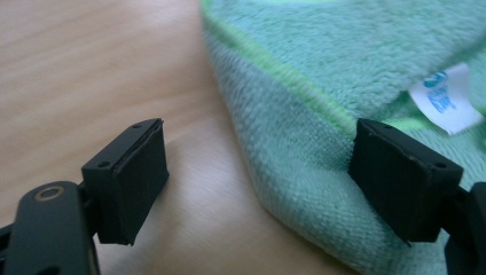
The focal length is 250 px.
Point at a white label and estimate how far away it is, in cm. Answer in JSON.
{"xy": [446, 99], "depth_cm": 10.1}
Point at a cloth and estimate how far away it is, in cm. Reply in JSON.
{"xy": [298, 143], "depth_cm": 9.2}
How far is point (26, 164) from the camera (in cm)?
10.2
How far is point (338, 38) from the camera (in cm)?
11.5
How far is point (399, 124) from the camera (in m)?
0.10
